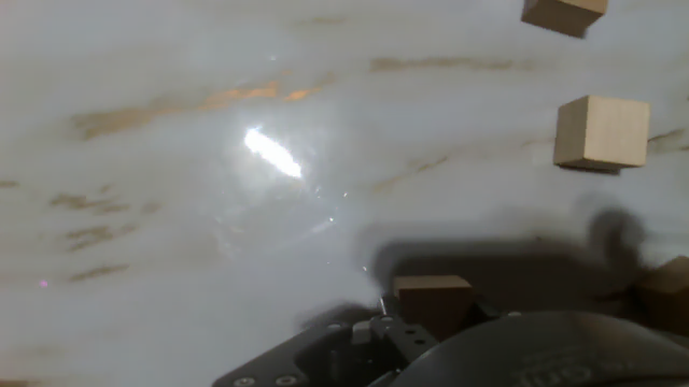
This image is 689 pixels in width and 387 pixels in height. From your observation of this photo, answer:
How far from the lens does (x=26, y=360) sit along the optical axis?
23.7cm

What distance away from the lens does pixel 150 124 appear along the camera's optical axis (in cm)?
24.3

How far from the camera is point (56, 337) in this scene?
0.782 ft

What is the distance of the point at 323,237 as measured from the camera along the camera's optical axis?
0.246m

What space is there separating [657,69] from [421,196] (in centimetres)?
14.2

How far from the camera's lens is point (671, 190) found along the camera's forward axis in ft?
0.839

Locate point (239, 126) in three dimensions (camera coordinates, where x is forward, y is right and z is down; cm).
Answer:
(24.5, -5.6, -3.5)

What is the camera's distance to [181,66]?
24.4 cm

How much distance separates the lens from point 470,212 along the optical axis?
0.820 feet

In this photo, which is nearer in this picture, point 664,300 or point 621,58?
point 664,300

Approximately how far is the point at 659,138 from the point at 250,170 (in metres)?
0.213

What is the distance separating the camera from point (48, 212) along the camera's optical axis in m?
0.239

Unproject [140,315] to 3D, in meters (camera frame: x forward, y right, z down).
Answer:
(0.241, -0.104, 0.059)

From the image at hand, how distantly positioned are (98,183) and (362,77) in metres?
0.141

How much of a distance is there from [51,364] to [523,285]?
0.238 m

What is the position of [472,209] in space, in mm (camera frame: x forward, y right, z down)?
(250, 62, 7)

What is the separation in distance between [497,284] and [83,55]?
0.780 ft

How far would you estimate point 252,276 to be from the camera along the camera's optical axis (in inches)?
9.59

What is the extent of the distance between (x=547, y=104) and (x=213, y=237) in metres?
0.183
